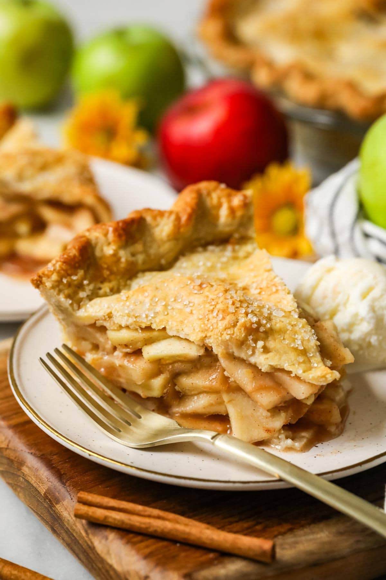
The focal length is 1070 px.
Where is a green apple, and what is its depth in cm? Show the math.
Position in the image: (131, 68)
Endpoints: (77, 52), (183, 83)
Apparent span = √((183 - 77)² + (83 - 52)²) = 110 px
Actual span ≈ 8.2 cm
Distance from the camera = focal length · actual span / apparent span = 1070 · 8.2 / 110 = 79.8 cm
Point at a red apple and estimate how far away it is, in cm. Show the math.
Position in the image: (220, 134)
Endpoints: (159, 148), (283, 119)
Apparent span = √((283 - 159)² + (148 - 119)²) = 127 px
Actual span ≈ 8.1 cm
Distance from the camera = focal length · actual span / apparent span = 1070 · 8.1 / 127 = 68.2 cm
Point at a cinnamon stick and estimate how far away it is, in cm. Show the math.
Position in the image: (180, 531)
Endpoints: (76, 510), (272, 552)
Apparent span = √((272 - 76)² + (552 - 510)²) = 200 px
Actual span ≈ 6.9 cm
Distance from the camera = focal length · actual span / apparent span = 1070 · 6.9 / 200 = 36.9 cm
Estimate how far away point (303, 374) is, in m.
0.382
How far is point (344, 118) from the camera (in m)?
0.670
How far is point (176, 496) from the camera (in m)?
0.386
